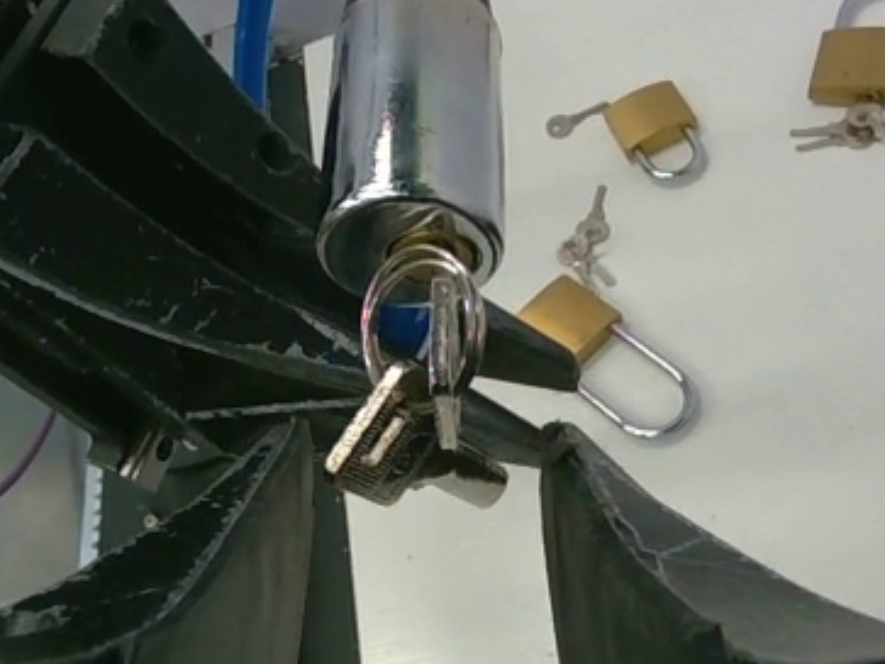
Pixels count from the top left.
Q1. How long is a straight line from the fingertips to the chrome cylinder, in cm?
A1. Around 5.2 centimetres.

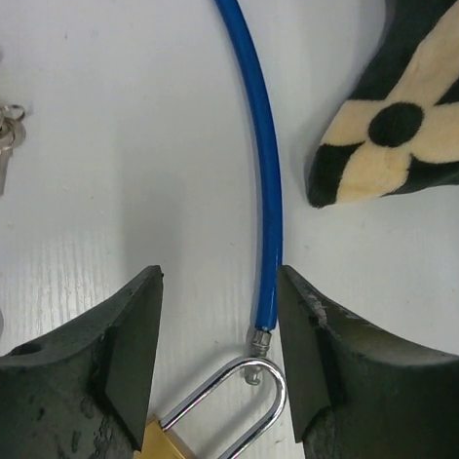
Q2. How long is a straight line from the fingertips to the key located at (5,152), in cm?
A2. Around 14.3 centimetres.

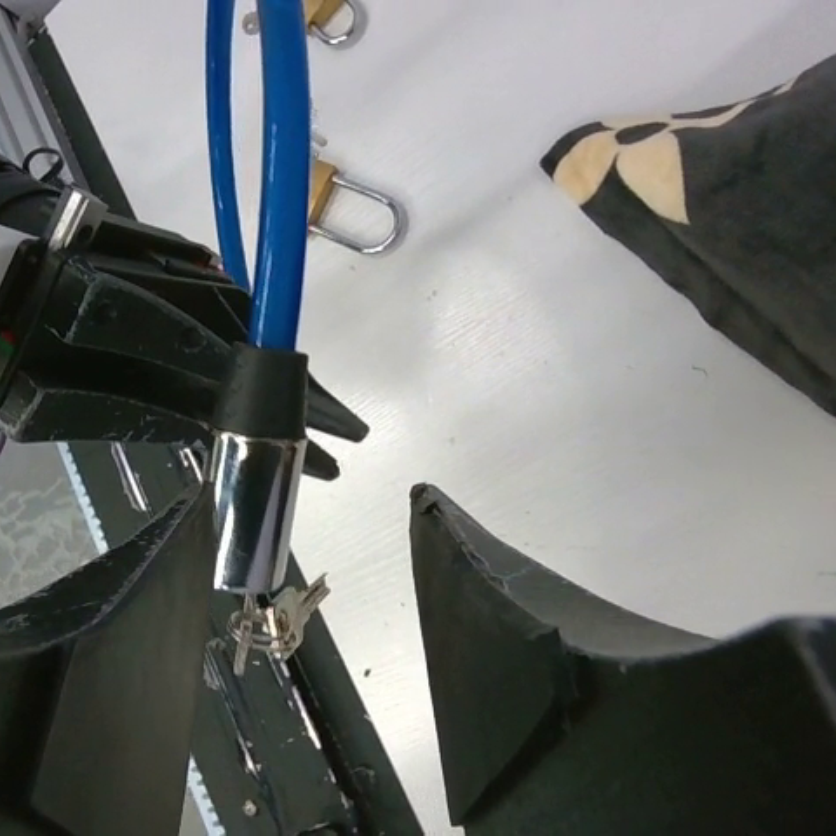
Q3. How long is a straight line from the fingertips to the chrome cylinder located at (255,471), in cm?
A3. Around 1.8 centimetres.

